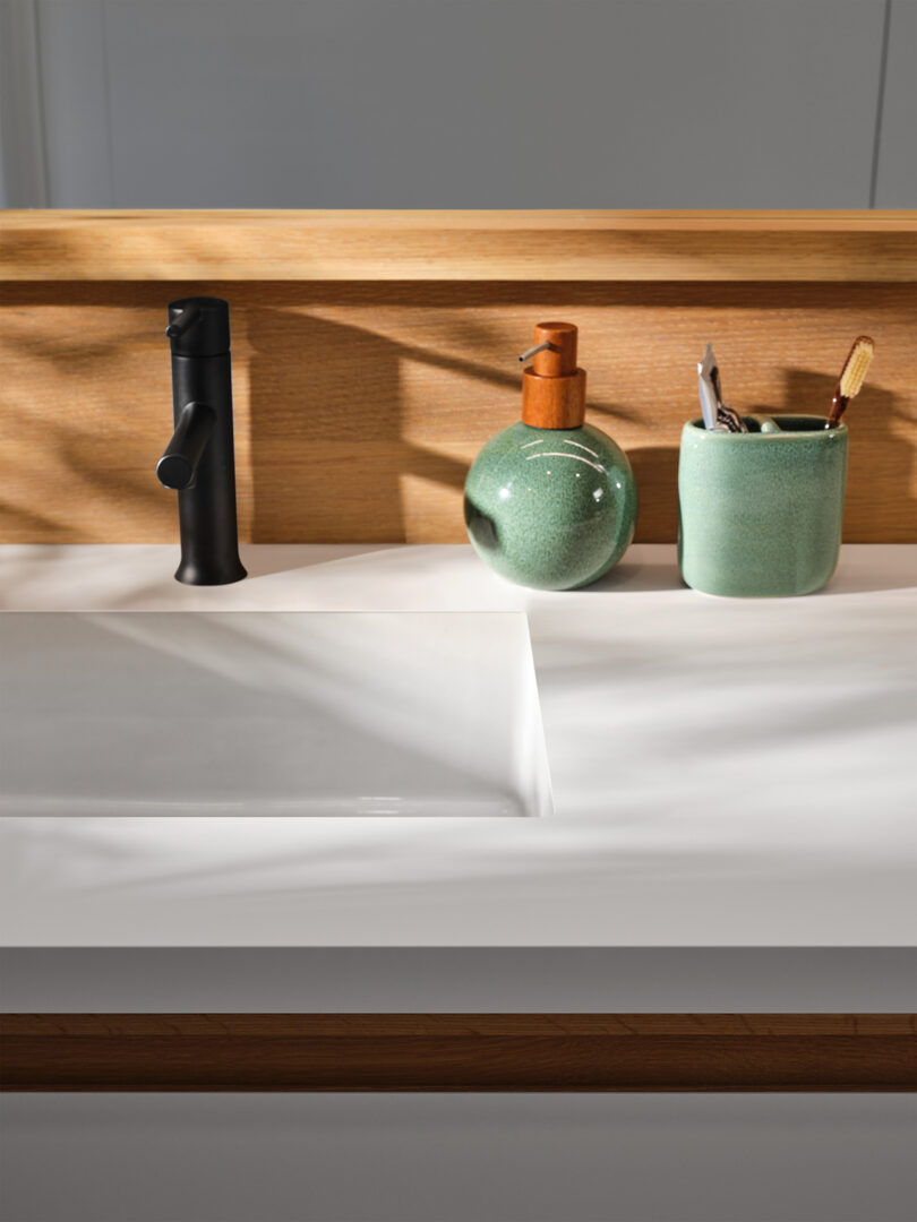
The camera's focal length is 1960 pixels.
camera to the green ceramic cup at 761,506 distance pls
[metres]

Estimated at 1.18 m.

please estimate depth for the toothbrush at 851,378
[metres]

Estimated at 1.21 m.

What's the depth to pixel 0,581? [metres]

About 1.26 m from the camera.

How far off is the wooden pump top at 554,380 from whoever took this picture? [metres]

1.20 m from the camera.

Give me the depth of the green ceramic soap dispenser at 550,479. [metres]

Maybe 1.19 m.

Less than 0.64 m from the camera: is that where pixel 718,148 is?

nope

